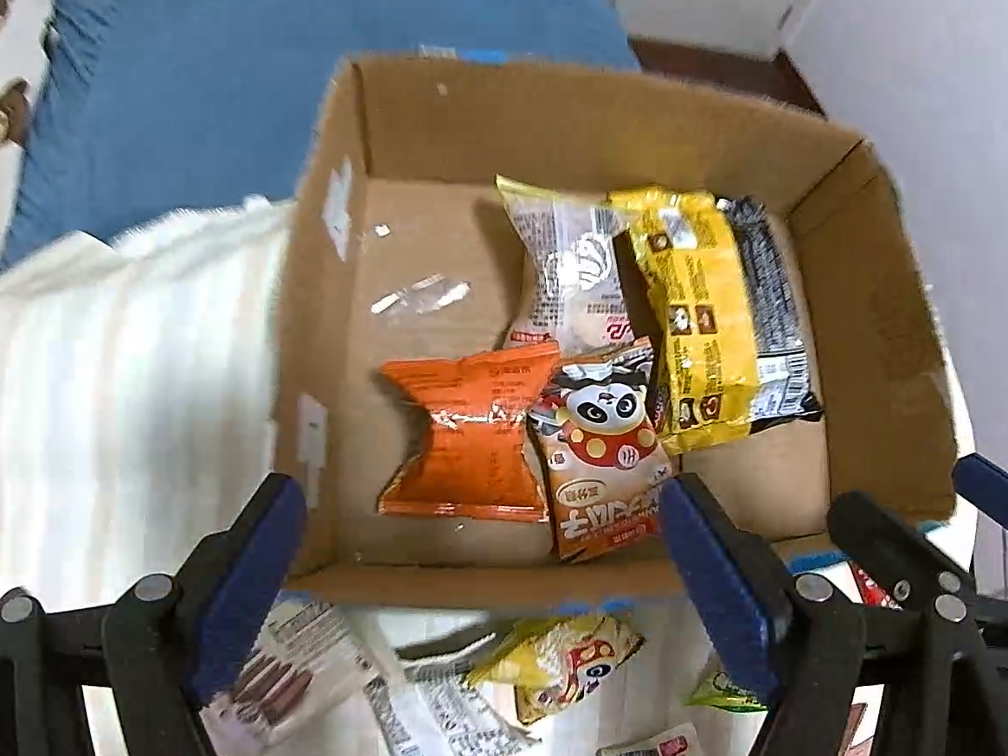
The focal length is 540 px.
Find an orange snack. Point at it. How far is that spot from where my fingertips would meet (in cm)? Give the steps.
Where the fingertips would meet: pixel (476, 471), depth ≈ 13.1 cm
Orange snack: pixel (473, 469), depth ≈ 23.4 cm
Ahead = object depth − fingertip depth = 23.4 − 13.1 = 10.3 cm
Right of the fingertips ≈ -0.1 cm
Down from the fingertips ≈ 2.6 cm
Total distance = √(ahead² + right² + down²) = √(10.3² + (-0.1)² + 2.6²) = 10.6 cm
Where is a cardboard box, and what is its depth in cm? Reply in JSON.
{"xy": [401, 207], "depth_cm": 30.5}
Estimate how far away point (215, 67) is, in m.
0.697
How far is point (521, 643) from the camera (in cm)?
21.2
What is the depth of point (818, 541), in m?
0.235
